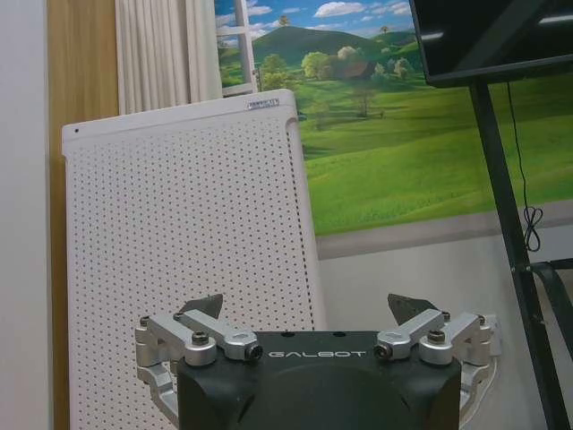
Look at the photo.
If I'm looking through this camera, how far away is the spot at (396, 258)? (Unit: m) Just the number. 1.21
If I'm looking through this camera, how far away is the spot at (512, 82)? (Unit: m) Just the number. 1.26
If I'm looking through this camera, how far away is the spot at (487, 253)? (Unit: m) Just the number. 1.18
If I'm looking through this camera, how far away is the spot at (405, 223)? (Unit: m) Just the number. 1.23
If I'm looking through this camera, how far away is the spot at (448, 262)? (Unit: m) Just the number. 1.19
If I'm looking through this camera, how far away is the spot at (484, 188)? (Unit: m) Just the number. 1.22
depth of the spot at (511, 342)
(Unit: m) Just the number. 1.14
